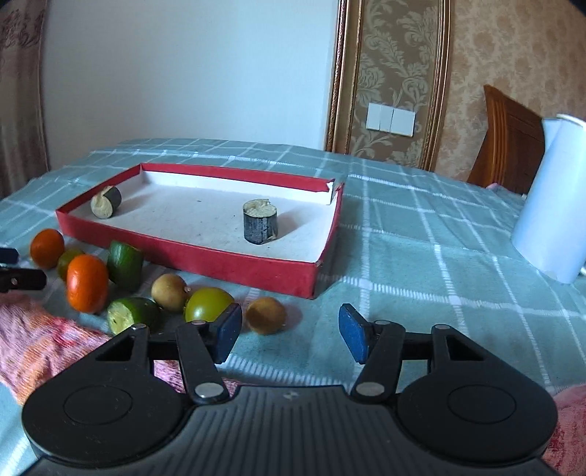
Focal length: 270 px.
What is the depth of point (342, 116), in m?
0.788
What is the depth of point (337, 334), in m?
0.184
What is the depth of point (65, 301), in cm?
17.1
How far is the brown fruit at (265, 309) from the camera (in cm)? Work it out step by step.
True size ≈ 2.6 cm
Edge pixels: (265, 296), (265, 335)
Size in the image = 335 − 296 = 39 px
Distance from the camera = focal length × true size ÷ size in the image = 270 × 2.6 ÷ 39 = 18.0 cm
